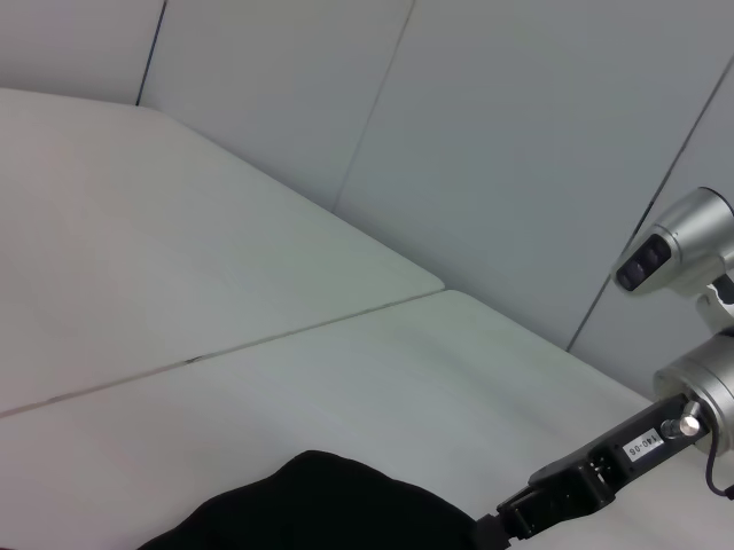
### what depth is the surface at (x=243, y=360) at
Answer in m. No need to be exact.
0.54 m

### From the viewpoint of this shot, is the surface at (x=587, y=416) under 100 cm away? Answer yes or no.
yes

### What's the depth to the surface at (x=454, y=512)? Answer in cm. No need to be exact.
45 cm

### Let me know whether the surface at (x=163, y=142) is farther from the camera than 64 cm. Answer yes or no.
yes

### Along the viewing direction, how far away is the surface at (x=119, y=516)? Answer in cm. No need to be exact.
36 cm

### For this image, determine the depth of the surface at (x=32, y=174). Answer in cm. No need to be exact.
71 cm

